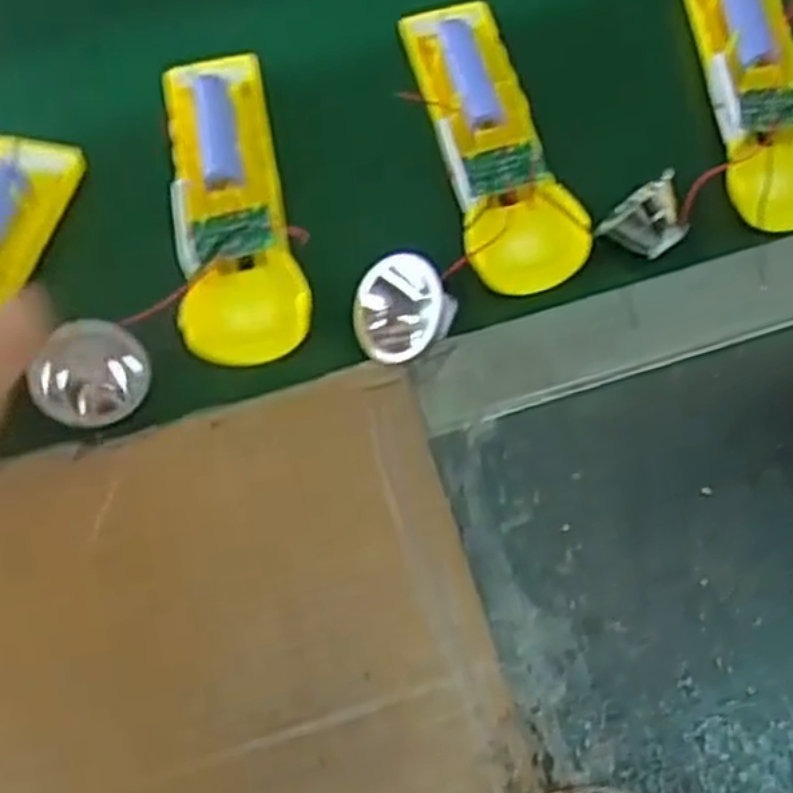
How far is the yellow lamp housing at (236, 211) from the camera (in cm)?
41.1
